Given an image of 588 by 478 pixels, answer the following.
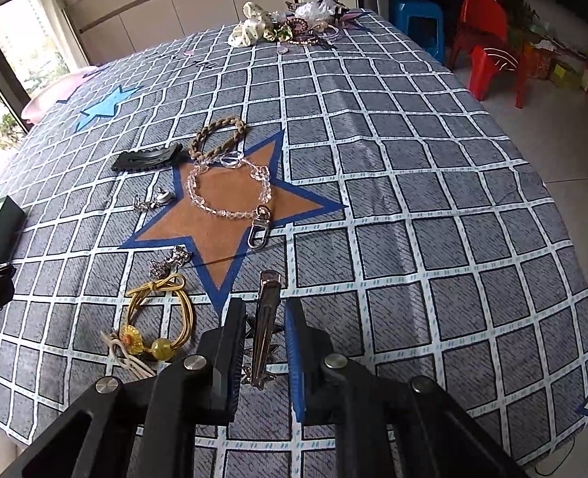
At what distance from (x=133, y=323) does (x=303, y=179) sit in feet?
0.51

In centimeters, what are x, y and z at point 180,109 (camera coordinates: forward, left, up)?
(29.2, 12.8, 15.0)

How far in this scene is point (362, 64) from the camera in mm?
310

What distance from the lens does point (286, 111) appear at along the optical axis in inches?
10.25

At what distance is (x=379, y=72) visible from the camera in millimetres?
298

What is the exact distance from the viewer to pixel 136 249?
189 millimetres

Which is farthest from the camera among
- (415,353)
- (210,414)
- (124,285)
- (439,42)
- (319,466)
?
(439,42)

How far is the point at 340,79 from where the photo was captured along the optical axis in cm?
28.8

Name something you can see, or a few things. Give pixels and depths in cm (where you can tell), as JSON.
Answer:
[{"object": "brown star", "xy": [217, 241], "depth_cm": 18.6}, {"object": "crystal chain", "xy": [223, 191]}, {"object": "silver spiked hair clip", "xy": [263, 323], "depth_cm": 12.1}]

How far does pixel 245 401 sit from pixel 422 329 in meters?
0.10

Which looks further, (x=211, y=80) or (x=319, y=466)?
(x=211, y=80)

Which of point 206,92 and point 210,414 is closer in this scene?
point 210,414

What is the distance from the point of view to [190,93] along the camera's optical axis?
1.019ft

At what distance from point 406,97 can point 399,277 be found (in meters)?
0.21

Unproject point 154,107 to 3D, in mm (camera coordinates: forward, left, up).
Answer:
(305, 171, 166)

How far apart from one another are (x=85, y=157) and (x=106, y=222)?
13.9cm

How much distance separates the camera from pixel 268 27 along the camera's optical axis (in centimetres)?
36.9

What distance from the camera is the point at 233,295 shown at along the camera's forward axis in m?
0.16
